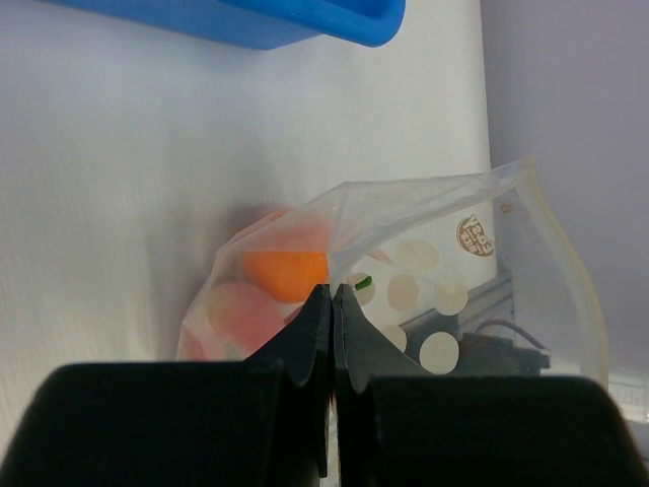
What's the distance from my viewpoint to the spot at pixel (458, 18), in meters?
Maybe 0.584m.

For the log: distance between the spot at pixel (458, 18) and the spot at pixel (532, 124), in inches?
Roughly 8.0in in a straight line.

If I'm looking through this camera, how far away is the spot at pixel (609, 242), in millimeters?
It's 590mm away.

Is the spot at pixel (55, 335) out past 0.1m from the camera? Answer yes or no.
yes

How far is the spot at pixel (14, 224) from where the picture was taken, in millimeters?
Maybe 233mm.

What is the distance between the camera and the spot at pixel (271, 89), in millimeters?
The camera is 356mm from the spot at pixel (271, 89).

